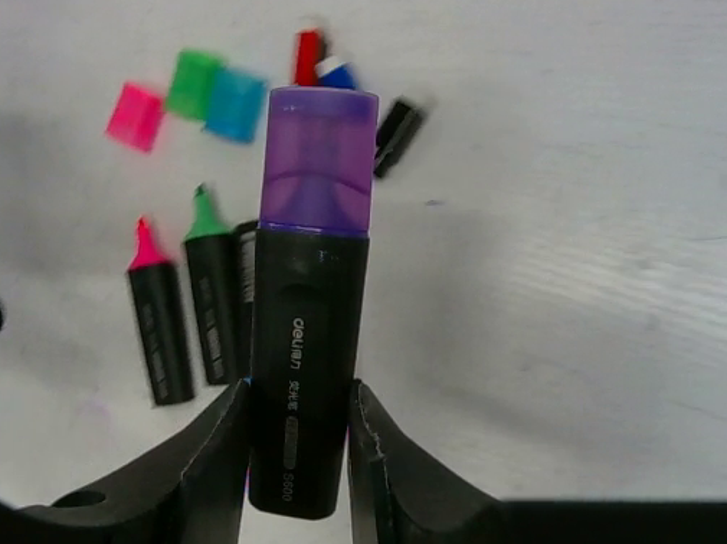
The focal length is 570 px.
the green highlighter at (210, 243) camera range:
27 centimeters
sensor-to-purple cap distance:
13 centimeters
the green highlighter at (210, 243) → the purple cap at (321, 128) length:
16 centimeters
